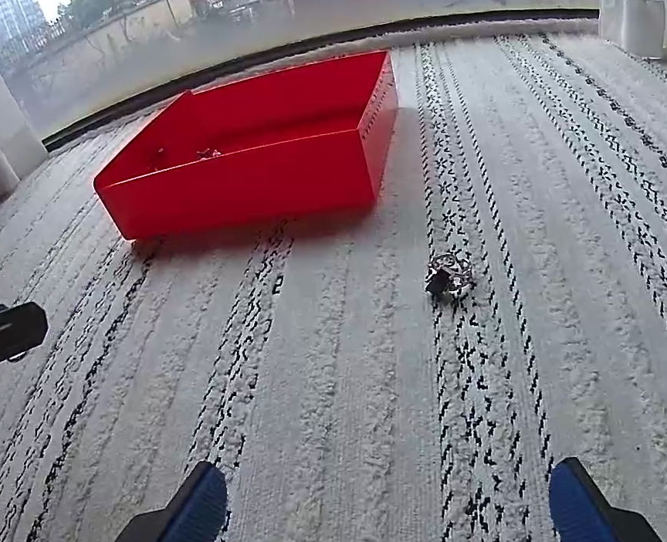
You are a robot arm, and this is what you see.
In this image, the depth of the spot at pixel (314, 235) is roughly 11in.
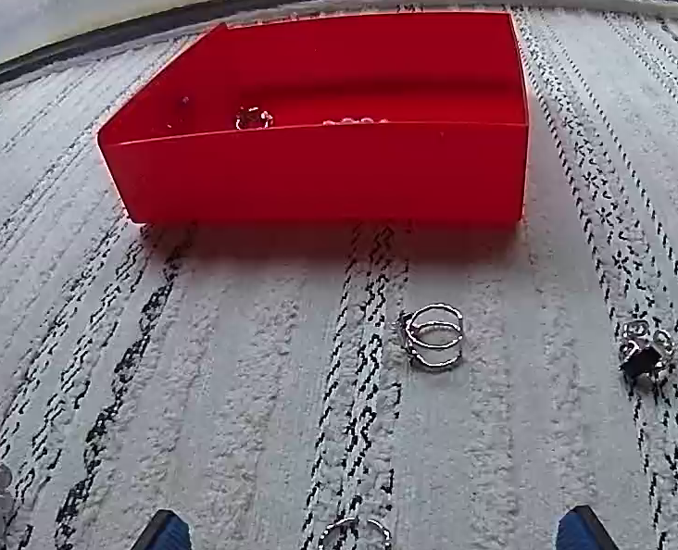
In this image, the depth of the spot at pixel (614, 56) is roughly 16in.
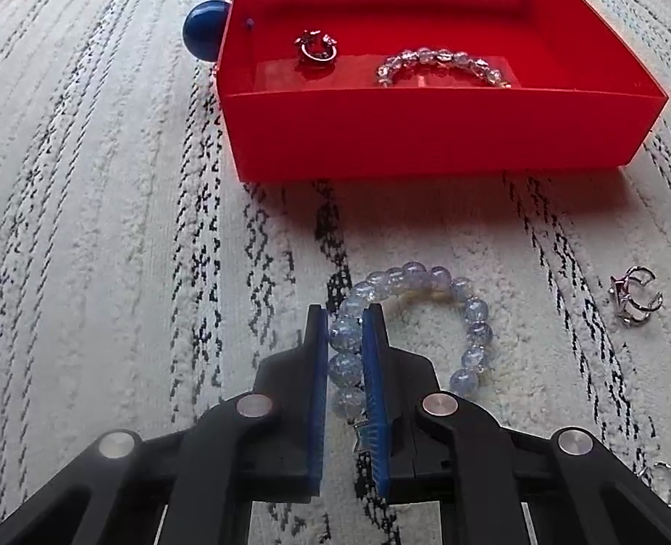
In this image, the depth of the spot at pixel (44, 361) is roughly 6in.
